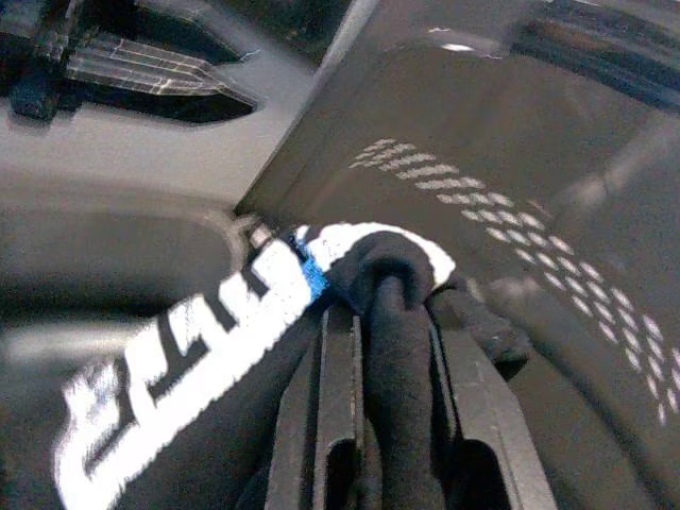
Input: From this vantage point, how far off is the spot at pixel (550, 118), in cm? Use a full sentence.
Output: From the lens, the spot at pixel (550, 118) is about 28.9cm away.
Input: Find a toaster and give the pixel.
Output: There isn't a toaster in this view.
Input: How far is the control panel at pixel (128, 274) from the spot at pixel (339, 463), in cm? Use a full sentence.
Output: This photo doesn't show any control panel.
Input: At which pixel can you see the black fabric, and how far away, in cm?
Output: (388, 319), 8.7cm
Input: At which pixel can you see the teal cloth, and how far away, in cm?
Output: This image doesn't seem to have a teal cloth in it.
